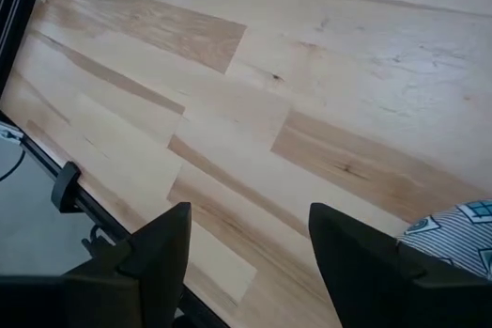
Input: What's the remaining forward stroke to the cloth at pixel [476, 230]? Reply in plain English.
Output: Measured along the approach axis, the fingertips are short of the cloth at pixel [476, 230] by 0.030 metres.
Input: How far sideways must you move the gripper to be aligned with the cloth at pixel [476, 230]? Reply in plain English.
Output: The horizontal offset in the image from the tool tip to the cloth at pixel [476, 230] is 0.113 metres right.
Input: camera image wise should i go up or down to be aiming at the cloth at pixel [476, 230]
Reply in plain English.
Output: In my own camera frame, to point at the cloth at pixel [476, 230] I have to go down.
